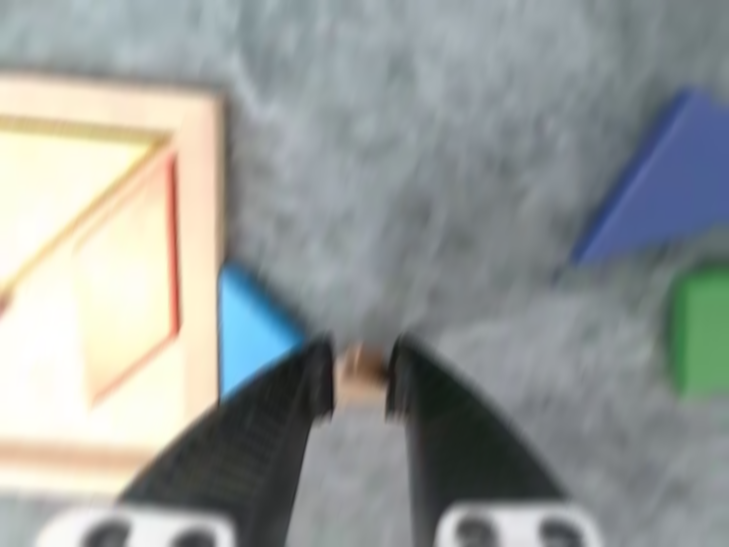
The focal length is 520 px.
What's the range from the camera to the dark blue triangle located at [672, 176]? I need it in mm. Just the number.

131

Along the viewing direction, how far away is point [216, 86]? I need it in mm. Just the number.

131

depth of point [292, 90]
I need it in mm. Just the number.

131

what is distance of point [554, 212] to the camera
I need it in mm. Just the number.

141

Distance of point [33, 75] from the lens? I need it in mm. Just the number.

131

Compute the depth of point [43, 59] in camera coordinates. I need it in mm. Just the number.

129

